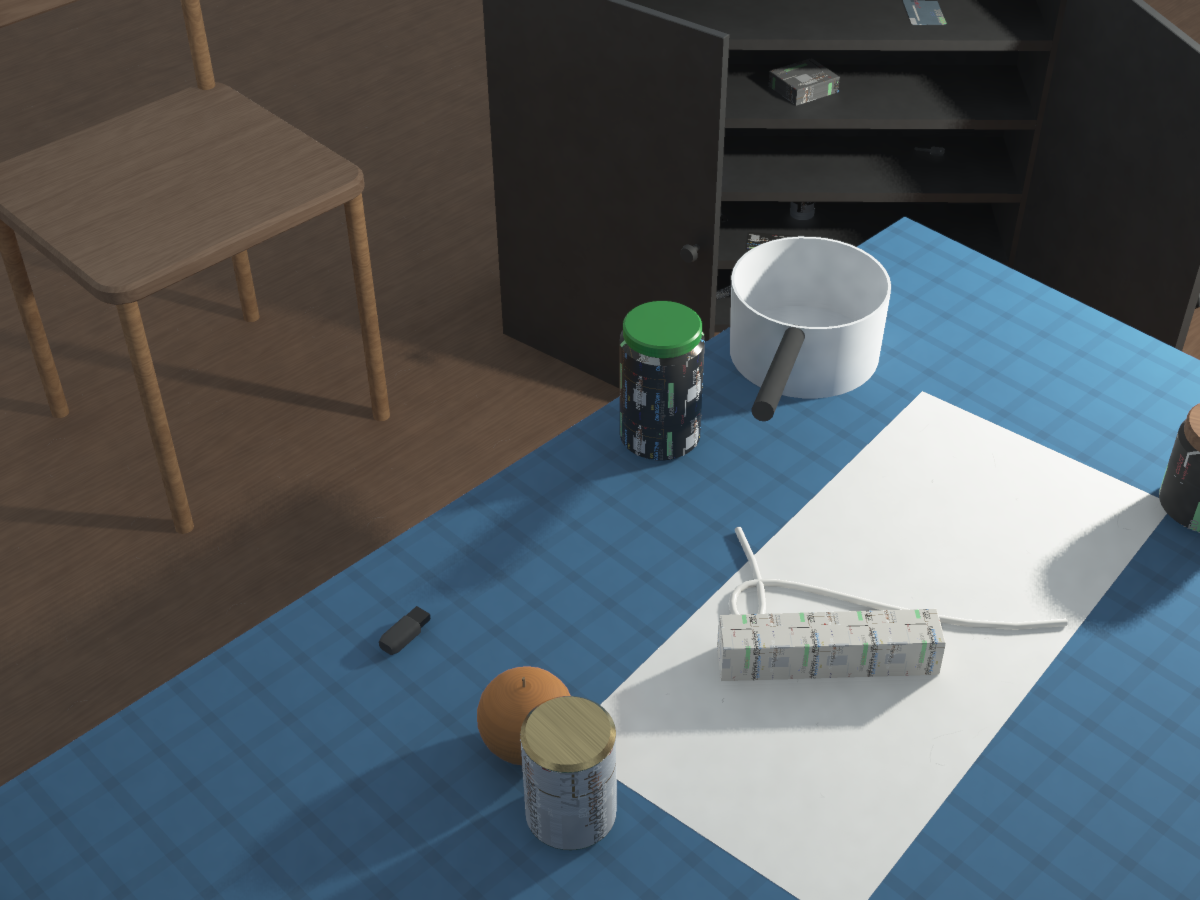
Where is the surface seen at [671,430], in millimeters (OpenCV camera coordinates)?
(72, -20, 1564)

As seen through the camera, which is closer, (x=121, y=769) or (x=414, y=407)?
(x=121, y=769)

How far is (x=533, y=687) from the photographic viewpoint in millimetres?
1278

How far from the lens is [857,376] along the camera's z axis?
5.482 ft

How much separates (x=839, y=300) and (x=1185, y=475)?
1.467ft

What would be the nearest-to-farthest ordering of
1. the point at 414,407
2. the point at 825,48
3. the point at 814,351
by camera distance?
1. the point at 814,351
2. the point at 825,48
3. the point at 414,407

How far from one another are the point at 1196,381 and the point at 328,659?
97.1cm

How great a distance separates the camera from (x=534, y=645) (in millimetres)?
1412

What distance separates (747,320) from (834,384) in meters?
0.12

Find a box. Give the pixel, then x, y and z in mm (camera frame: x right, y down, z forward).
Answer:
[830, 644], at (200, 169, 1352)

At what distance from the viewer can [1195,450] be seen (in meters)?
1.47

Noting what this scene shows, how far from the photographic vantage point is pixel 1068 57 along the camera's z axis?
92.45 inches

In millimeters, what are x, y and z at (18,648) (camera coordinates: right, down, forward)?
(-825, 282, 2210)

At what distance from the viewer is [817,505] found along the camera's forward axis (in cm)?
154.6

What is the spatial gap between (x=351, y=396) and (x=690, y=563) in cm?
126.0

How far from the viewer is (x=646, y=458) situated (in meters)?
1.60

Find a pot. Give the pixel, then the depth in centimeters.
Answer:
(806, 299), 178.2 centimeters

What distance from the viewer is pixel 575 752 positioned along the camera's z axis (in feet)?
3.89

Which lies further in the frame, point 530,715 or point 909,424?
point 909,424
